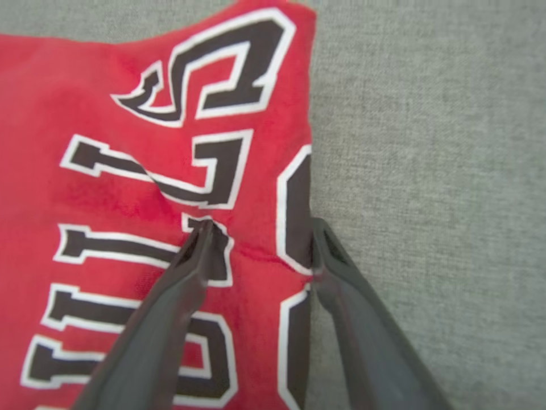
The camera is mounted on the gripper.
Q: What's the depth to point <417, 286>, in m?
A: approximately 0.093 m
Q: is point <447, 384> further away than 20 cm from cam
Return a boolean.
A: false
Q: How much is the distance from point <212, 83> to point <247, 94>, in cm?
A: approximately 1.1 cm
